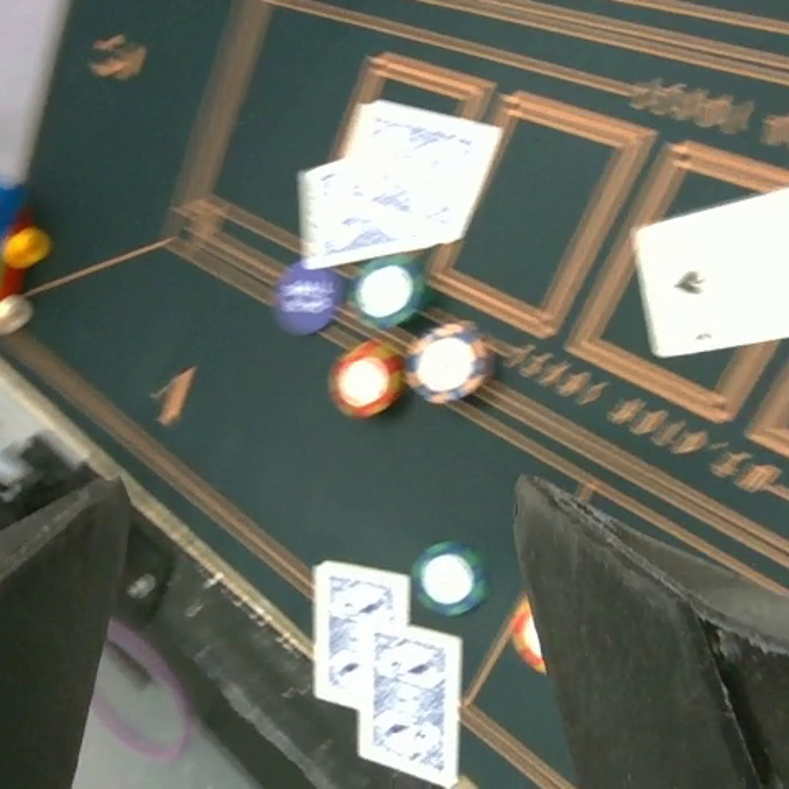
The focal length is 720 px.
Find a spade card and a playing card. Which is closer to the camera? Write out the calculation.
Spade card: pixel (765, 270), depth: about 31.2 cm
Playing card: pixel (406, 732), depth: about 42.7 cm
Depths: 31.2 < 42.7
Closer to the camera: spade card
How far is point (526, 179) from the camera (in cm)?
37.3
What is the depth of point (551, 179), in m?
0.365
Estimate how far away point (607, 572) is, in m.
0.101
